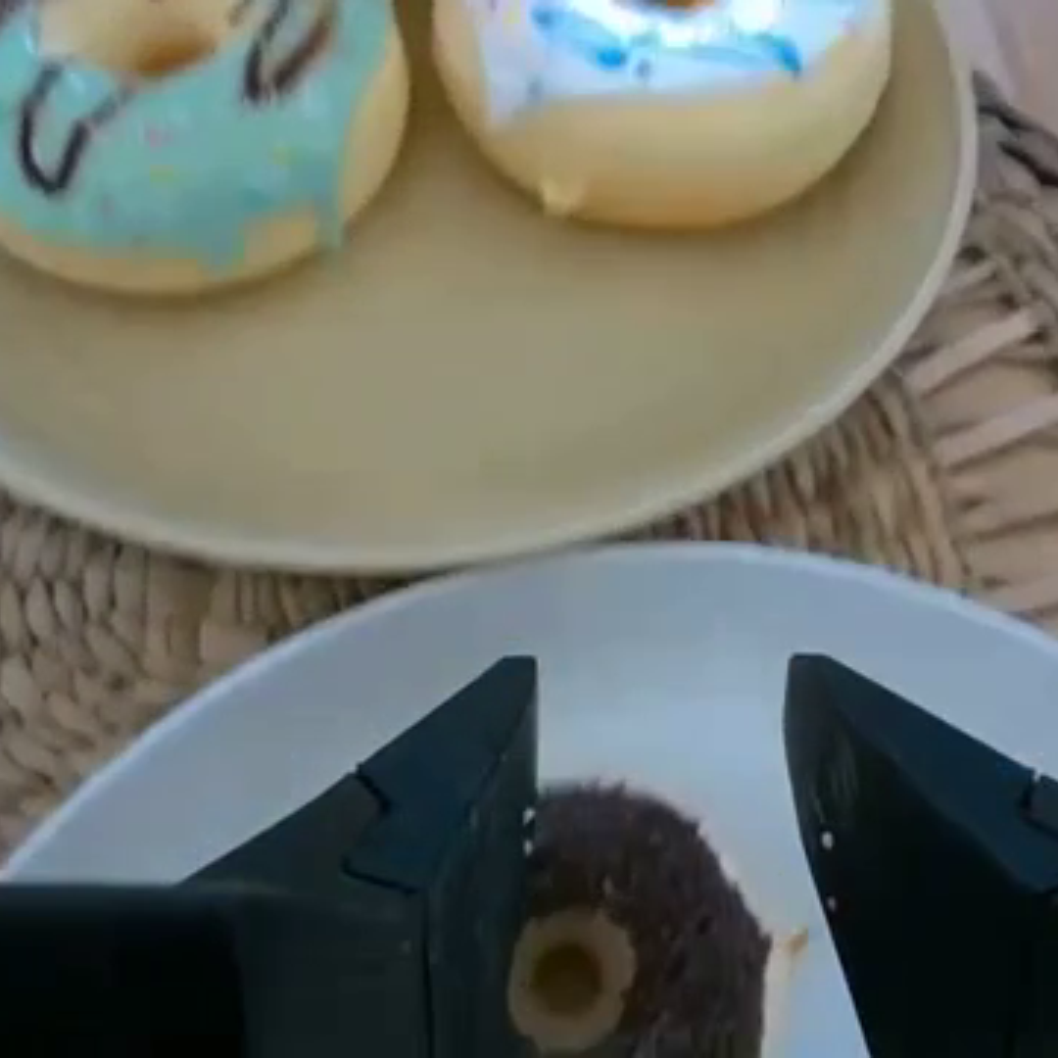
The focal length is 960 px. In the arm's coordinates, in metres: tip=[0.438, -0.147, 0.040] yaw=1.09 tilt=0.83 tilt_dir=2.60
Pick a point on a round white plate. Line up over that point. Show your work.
Round white plate: pixel (1044, 736)
Where the gripper would land: (646, 757)
Offset right in the picture ≈ 0.052 m
Offset up in the picture ≈ 0.001 m
Picture right, in the arm's axes = (cos(yaw), sin(yaw)) = (cos(1.09), sin(1.09)) = (0.462, 0.887)
Picture up, in the arm's axes = (-sin(yaw), cos(yaw)) = (-0.887, 0.462)
Move = offset right × picture right + offset up × picture up = 0.052 × (0.462, 0.887) + 0.001 × (-0.887, 0.462) = (0.023, 0.047) m
Goal = tip + move = (0.438, -0.147) + (0.023, 0.047) = (0.461, -0.100) m
Length of the move = √(0.023² + 0.047²) = 0.052 m
Already lined up (within 0.02 m)? 0.052 ≥ 0.02, so no
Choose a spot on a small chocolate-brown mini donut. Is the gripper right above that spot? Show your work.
Small chocolate-brown mini donut: pixel (618, 936)
Where the gripper would land: (646, 757)
Offset right in the picture ≈ -0.005 m
Offset up in the picture ≈ -0.024 m
Picture right, in the arm's axes = (cos(yaw), sin(yaw)) = (cos(1.09), sin(1.09)) = (0.462, 0.887)
Picture up, in the arm's axes = (-sin(yaw), cos(yaw)) = (-0.887, 0.462)
Move = offset right × picture right + offset up × picture up = -0.005 × (0.462, 0.887) + (-0.024) × (-0.887, 0.462) = (0.019, -0.016) m
Goal = tip + move = (0.438, -0.147) + (0.019, -0.016) = (0.457, -0.163) m
Length of the move = √(0.019² + (-0.016)²) = 0.025 m
Lined up (within 0.02 m)? 0.025 ≥ 0.02, so no
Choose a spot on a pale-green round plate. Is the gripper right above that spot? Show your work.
Pale-green round plate: pixel (398, 412)
Where the gripper would land: (646, 757)
Offset right in the picture ≈ -0.039 m
Offset up in the picture ≈ 0.058 m
Picture right, in the arm's axes = (cos(yaw), sin(yaw)) = (cos(1.09), sin(1.09)) = (0.462, 0.887)
Picture up, in the arm's axes = (-sin(yaw), cos(yaw)) = (-0.887, 0.462)
Move = offset right × picture right + offset up × picture up = -0.039 × (0.462, 0.887) + 0.058 × (-0.887, 0.462) = (-0.069, -0.008) m
Goal = tip + move = (0.438, -0.147) + (-0.069, -0.008) = (0.369, -0.155) m
Length of the move = √((-0.069)² + (-0.008)²) = 0.069 m
Lined up (within 0.02 m)? 0.069 ≥ 0.02, so no
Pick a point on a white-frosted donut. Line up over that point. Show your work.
White-frosted donut: pixel (662, 89)
Where the gripper would land: (646, 757)
Offset right in the picture ≈ 0.003 m
Offset up in the picture ≈ 0.098 m
Picture right, in the arm's axes = (cos(yaw), sin(yaw)) = (cos(1.09), sin(1.09)) = (0.462, 0.887)
Picture up, in the arm's axes = (-sin(yaw), cos(yaw)) = (-0.887, 0.462)
Move = offset right × picture right + offset up × picture up = 0.003 × (0.462, 0.887) + 0.098 × (-0.887, 0.462) = (-0.086, 0.048) m
Goal = tip + move = (0.438, -0.147) + (-0.086, 0.048) = (0.352, -0.099) m
Length of the move = √((-0.086)² + 0.048²) = 0.098 m
Already lined up (within 0.02 m)? 0.098 ≥ 0.02, so no
